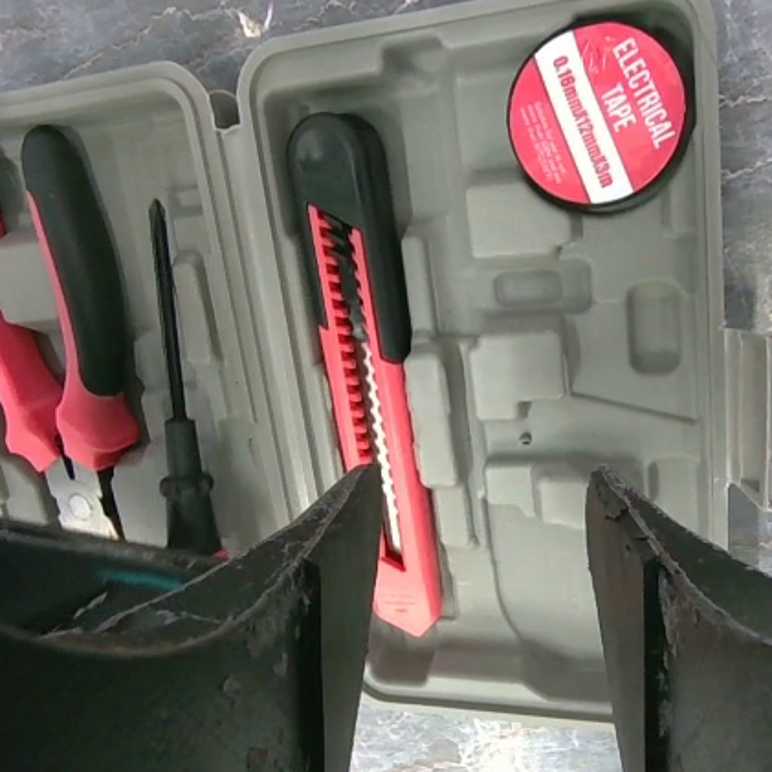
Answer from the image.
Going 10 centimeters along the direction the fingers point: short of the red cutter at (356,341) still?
No.

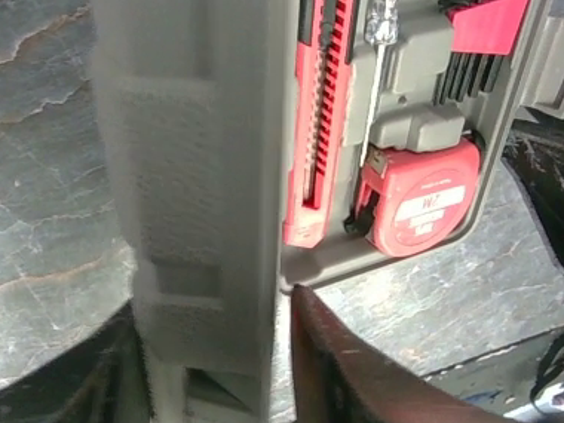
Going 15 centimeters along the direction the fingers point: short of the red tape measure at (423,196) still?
No.

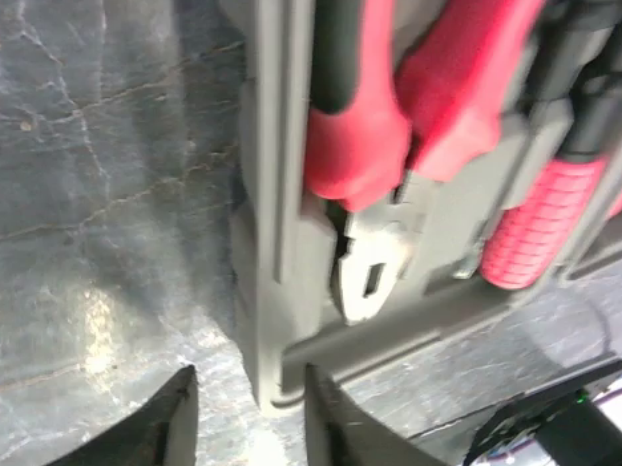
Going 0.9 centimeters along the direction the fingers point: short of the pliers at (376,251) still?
Yes.

